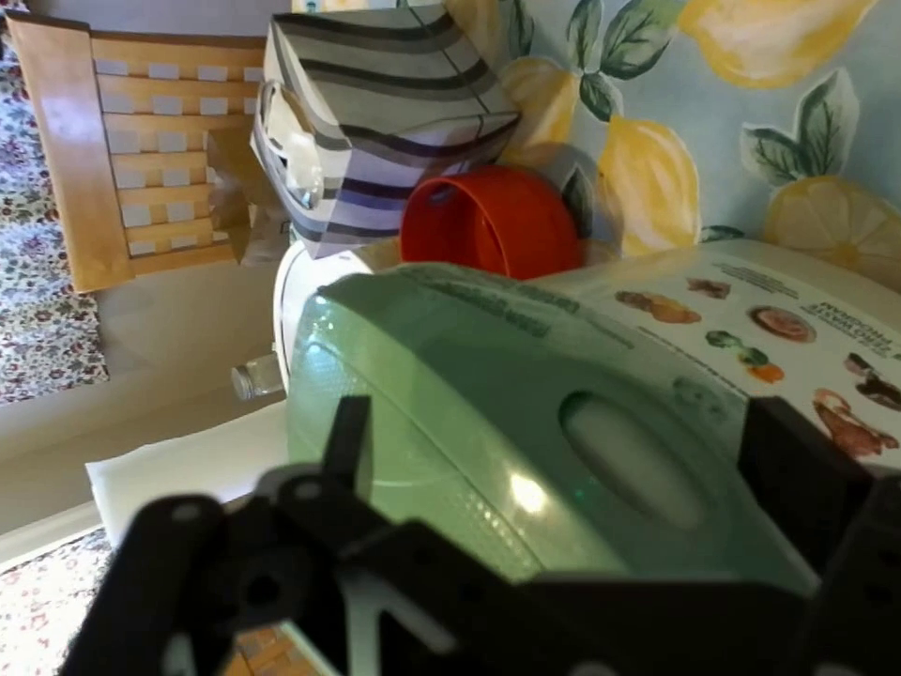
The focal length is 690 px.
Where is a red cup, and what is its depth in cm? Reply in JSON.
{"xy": [491, 219], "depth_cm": 39.3}
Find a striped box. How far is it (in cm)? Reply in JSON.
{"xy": [383, 81], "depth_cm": 40.5}
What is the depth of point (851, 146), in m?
0.30
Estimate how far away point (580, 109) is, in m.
0.41
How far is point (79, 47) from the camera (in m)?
0.86
